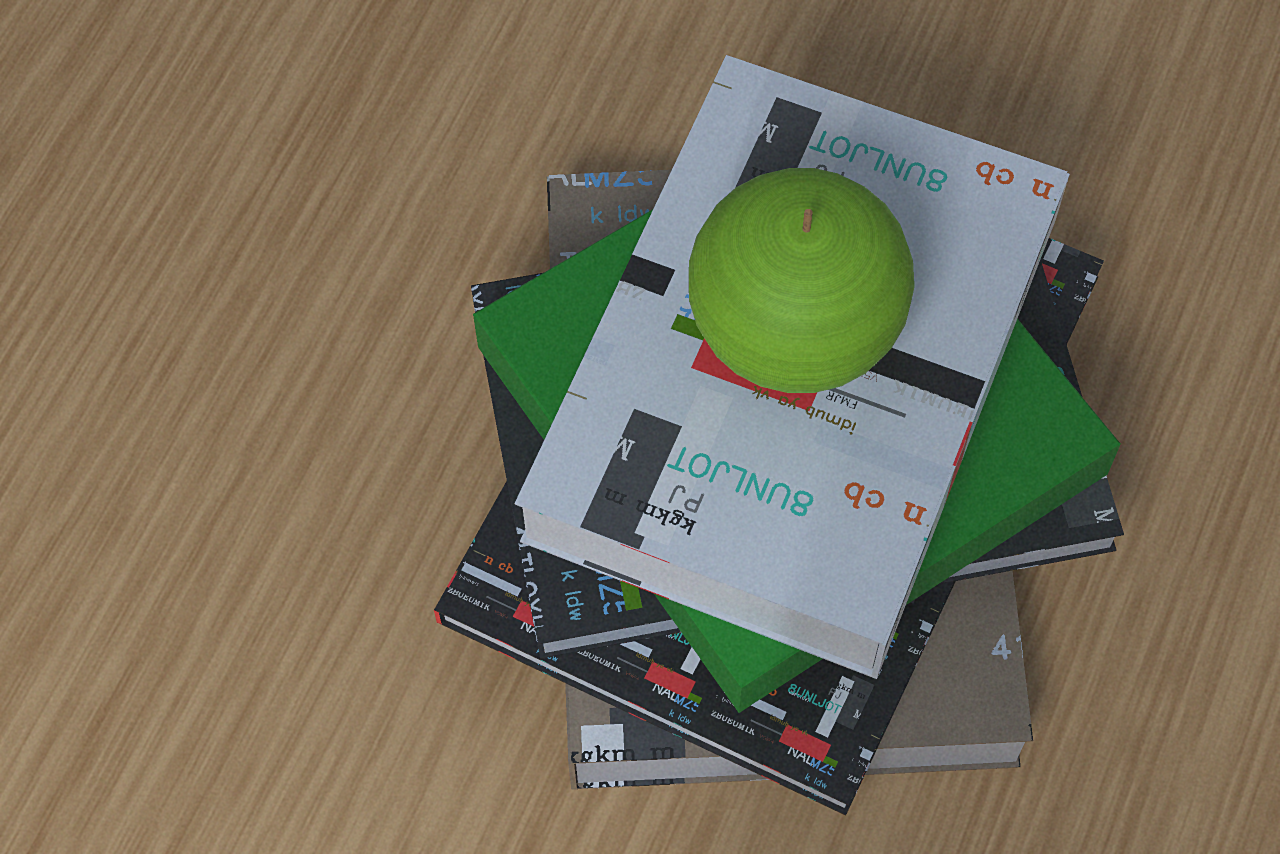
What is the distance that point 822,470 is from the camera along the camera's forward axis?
2.507 feet

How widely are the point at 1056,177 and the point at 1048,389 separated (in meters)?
0.072

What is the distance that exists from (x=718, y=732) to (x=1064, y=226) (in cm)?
26.8

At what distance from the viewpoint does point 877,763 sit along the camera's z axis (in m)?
0.842

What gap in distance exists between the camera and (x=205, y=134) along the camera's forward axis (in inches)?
37.89

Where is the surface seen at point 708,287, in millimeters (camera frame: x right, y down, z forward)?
(21, -43, 736)

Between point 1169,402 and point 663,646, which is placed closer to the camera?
point 663,646

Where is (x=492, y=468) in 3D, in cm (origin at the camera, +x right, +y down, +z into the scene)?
(-5.6, 1.6, 89.9)

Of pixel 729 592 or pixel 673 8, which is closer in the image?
pixel 729 592

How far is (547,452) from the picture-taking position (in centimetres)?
76.7

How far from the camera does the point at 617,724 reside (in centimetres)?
82.3

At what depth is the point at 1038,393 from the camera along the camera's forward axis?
0.812 meters

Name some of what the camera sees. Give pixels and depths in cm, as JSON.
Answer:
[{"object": "book", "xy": [772, 467], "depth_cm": 76.5}]

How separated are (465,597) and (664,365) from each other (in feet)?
0.381

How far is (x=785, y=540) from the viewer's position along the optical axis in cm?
75.4

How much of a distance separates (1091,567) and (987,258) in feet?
0.482

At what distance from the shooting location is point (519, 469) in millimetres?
832

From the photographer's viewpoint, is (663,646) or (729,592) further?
(663,646)
